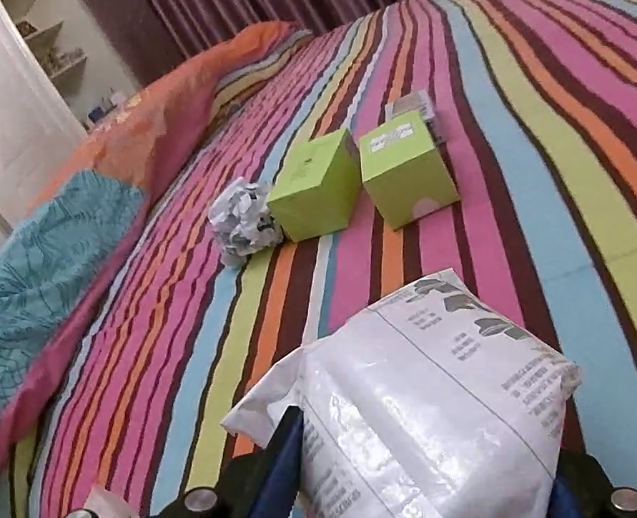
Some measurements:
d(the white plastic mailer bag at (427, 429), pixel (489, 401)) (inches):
0.6
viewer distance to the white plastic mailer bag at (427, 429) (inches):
3.5
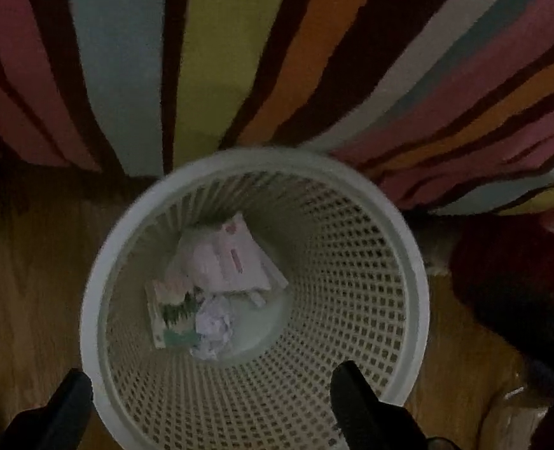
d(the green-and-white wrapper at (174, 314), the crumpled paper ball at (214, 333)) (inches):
2.0
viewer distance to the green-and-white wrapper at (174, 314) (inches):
15.1
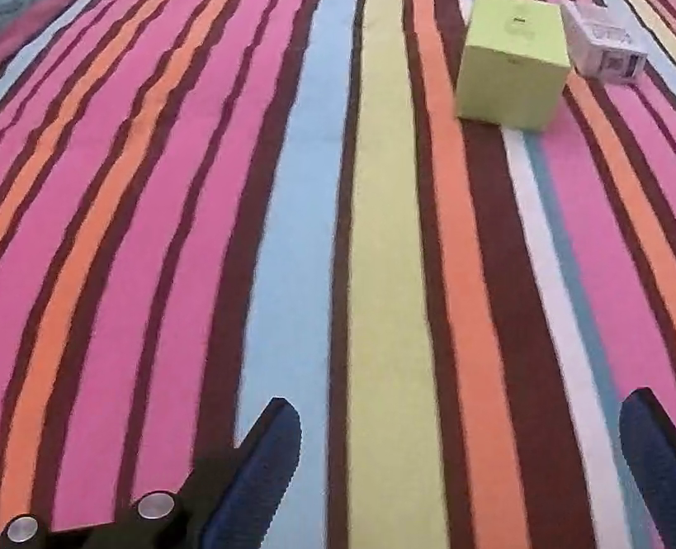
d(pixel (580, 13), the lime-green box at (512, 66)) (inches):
6.0
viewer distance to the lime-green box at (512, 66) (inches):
9.3
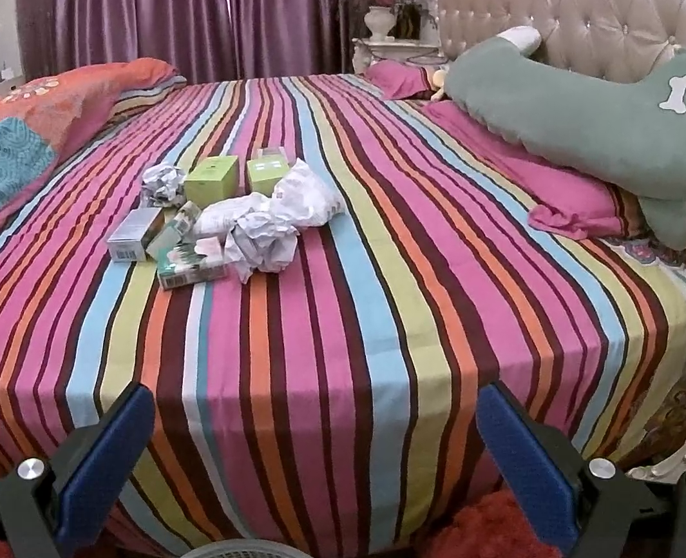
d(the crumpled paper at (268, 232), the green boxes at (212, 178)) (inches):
7.6
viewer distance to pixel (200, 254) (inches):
15.5
